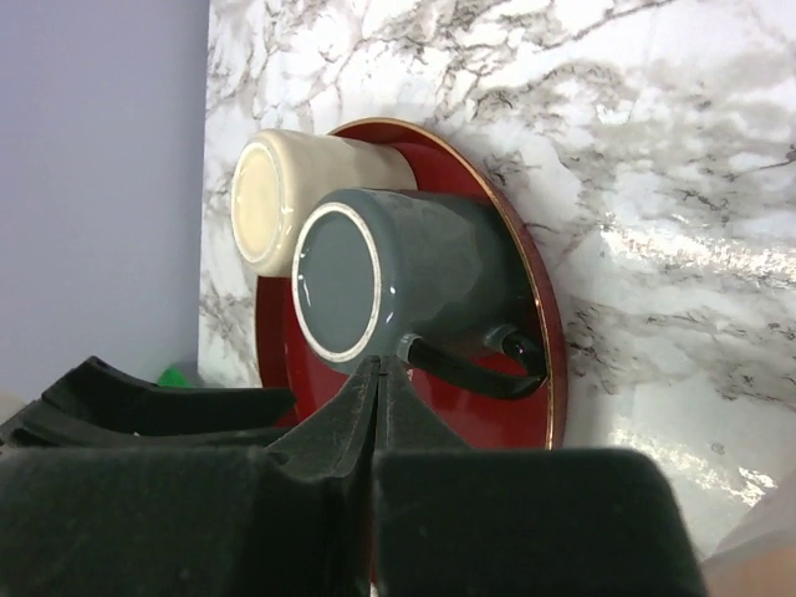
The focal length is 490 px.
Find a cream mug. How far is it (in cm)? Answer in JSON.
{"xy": [268, 200], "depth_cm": 26.4}
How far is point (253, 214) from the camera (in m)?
0.28
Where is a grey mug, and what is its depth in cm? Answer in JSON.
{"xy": [423, 266], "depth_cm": 19.6}
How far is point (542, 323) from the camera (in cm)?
20.8
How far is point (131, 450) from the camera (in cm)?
3.5
